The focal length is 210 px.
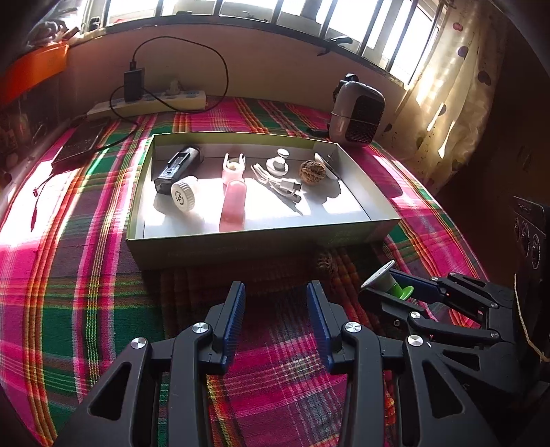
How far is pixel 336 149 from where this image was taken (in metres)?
0.276

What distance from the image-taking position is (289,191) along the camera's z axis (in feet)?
0.723

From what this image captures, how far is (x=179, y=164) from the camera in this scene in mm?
178

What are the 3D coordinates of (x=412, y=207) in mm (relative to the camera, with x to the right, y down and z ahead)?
(229, -42, 298)

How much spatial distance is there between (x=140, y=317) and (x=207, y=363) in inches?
3.13

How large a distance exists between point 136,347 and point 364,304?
0.482 feet

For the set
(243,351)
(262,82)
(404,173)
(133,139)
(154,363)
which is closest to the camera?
(154,363)

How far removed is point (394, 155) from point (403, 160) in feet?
0.136

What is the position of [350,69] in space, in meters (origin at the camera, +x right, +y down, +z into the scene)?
(0.223, -0.483, 0.459)

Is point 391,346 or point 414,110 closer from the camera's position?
point 391,346

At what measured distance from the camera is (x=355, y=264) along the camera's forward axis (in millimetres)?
185

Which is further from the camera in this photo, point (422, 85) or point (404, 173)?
point (422, 85)

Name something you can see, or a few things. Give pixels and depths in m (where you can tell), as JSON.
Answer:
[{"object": "power strip", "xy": [151, 103], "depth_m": 0.295}, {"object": "dark phone", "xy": [79, 144]}]

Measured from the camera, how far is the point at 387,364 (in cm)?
6.2

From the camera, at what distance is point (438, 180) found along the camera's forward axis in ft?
2.198

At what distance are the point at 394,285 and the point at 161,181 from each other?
0.215 m

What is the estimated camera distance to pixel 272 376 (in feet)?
0.359

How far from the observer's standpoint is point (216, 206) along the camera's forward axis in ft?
0.615
